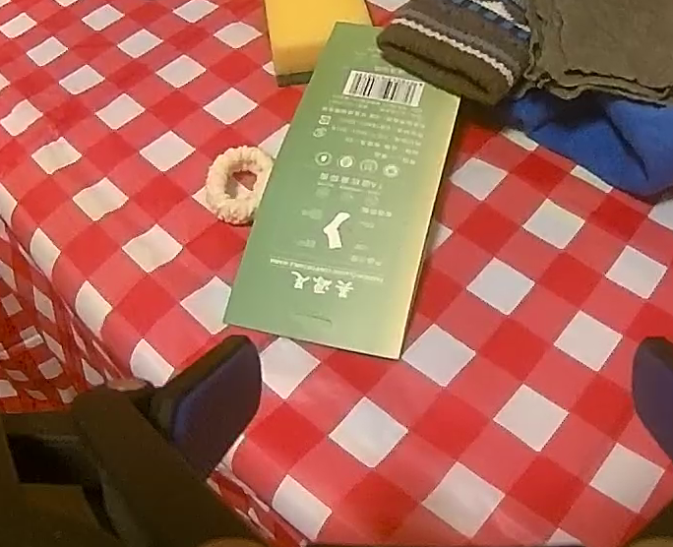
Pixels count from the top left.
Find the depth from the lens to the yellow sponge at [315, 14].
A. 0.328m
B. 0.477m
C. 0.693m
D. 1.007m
B
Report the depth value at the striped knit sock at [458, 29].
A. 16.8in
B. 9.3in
A
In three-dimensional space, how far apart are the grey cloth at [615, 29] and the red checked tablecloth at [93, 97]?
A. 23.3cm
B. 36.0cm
B
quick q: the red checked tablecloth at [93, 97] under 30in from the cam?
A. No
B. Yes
B
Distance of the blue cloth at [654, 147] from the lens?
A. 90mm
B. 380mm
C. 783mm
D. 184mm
B
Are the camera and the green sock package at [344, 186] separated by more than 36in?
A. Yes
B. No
B
